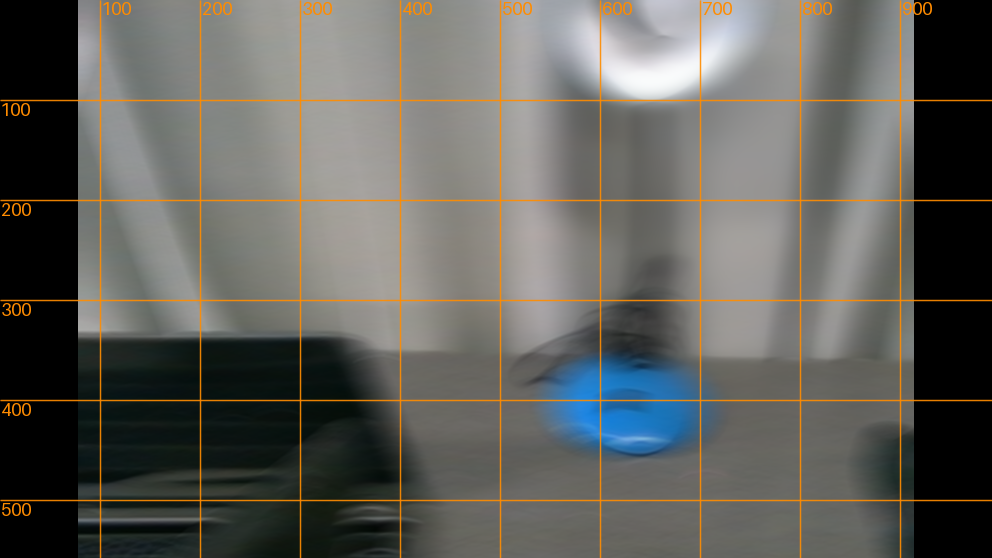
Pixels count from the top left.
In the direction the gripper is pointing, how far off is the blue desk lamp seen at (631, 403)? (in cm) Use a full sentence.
The axial distance from the jaws to the blue desk lamp seen at (631, 403) is 34.0 centimetres.
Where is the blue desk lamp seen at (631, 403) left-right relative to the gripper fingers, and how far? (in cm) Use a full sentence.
Measured left/right from the fingertips, the blue desk lamp seen at (631, 403) sits 5.8 centimetres to the right.
